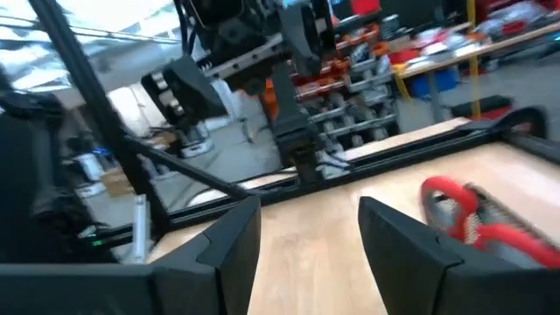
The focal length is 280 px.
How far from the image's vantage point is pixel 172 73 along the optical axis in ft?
0.769

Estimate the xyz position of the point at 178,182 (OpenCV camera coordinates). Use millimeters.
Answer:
(-1469, 340, 4030)

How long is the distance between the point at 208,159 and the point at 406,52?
3453mm

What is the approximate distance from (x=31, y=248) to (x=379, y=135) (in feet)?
6.671

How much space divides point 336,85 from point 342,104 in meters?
0.149

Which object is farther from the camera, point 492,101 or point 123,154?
point 492,101

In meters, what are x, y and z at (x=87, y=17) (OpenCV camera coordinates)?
(-3.020, -2.191, 4.353)

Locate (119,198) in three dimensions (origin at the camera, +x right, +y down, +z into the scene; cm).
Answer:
(-244.8, 59.6, 423.1)

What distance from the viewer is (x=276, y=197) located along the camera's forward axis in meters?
0.605

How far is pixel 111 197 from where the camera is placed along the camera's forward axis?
4.373 m

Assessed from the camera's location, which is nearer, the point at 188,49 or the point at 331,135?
the point at 188,49

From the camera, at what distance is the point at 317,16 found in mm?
266

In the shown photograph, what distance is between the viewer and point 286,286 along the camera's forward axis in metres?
0.372

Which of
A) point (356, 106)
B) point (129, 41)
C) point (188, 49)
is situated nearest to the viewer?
point (188, 49)

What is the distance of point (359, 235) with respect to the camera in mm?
418

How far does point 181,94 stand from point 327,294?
277 millimetres

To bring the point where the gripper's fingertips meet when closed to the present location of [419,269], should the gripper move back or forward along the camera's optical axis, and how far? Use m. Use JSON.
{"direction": "back", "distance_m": 0.042}

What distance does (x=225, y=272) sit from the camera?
0.201ft

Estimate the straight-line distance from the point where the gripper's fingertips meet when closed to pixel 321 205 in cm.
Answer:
43.8

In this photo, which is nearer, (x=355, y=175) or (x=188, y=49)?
(x=188, y=49)

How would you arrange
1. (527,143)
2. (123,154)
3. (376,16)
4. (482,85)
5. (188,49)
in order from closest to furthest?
(188,49) → (527,143) → (123,154) → (376,16) → (482,85)

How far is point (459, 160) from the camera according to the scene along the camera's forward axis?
516mm

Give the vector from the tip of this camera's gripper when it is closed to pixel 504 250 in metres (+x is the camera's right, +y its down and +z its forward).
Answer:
(0.119, 0.035, 0.053)

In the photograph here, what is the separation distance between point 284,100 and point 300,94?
1.642 metres

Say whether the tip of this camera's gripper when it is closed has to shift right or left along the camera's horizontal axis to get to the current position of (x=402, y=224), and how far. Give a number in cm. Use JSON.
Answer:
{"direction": "right", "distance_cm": 2.3}

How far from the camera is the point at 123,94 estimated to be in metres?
4.804

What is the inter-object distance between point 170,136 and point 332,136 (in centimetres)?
409.1
